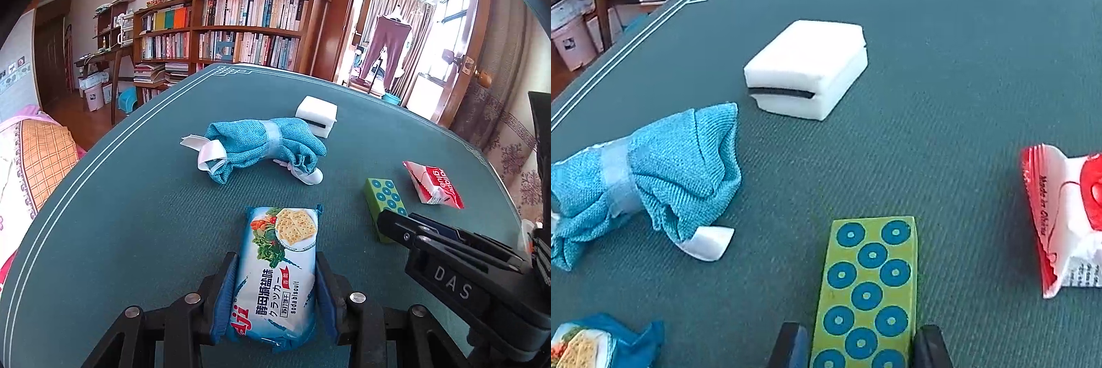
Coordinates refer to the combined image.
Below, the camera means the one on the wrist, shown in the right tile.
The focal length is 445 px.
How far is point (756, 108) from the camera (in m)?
0.23
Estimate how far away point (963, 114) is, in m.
0.20
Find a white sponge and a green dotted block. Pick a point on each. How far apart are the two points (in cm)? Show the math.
White sponge: at (807, 68), depth ≈ 20.0 cm
Green dotted block: at (868, 306), depth ≈ 13.0 cm
Difference across the image ≈ 10.1 cm
Depth difference = 20.0 - 13.0 = 7.0 cm
Straight-line distance = √(difference across the image² + depth difference²) = √(10.1² + 7.0²) = 12.3 cm
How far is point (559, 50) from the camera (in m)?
2.25
